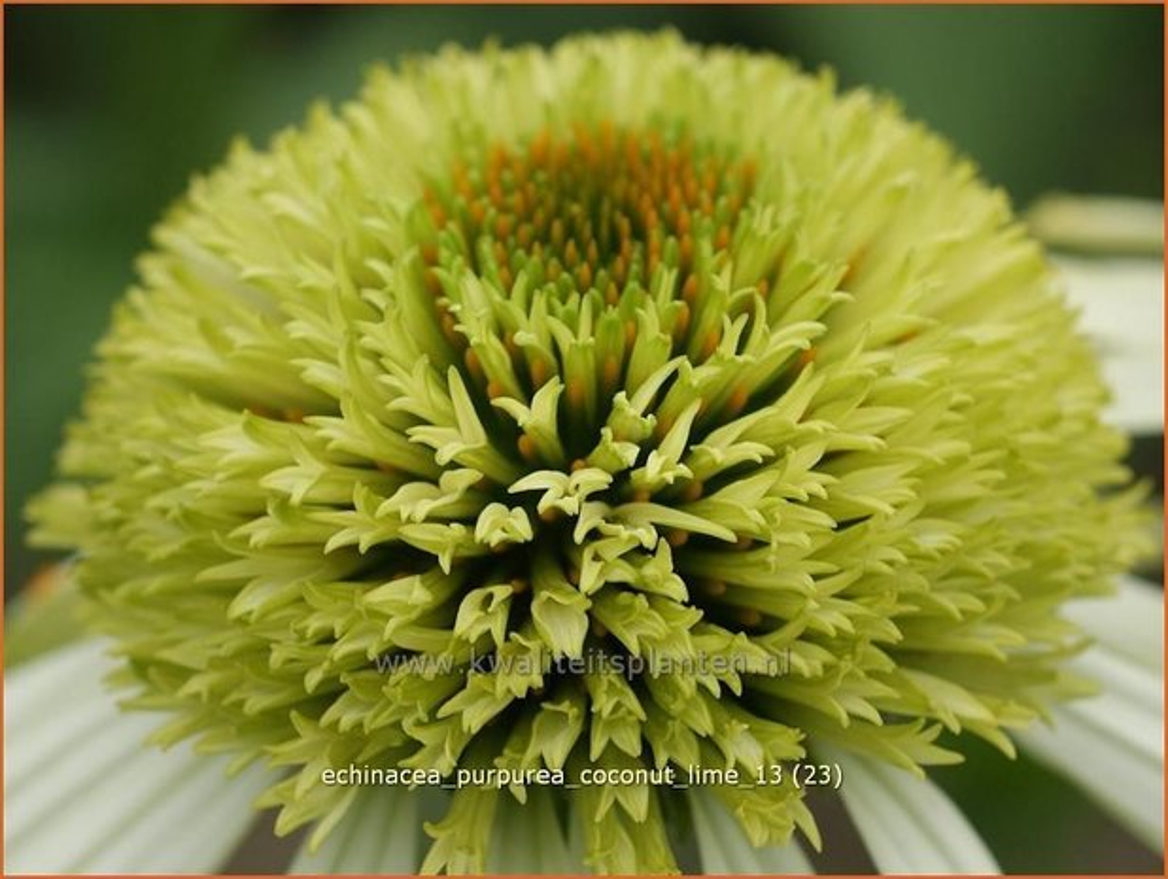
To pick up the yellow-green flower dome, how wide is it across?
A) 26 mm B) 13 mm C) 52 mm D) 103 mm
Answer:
C) 52 mm
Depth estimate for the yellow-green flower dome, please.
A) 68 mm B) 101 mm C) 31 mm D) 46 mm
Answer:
B) 101 mm
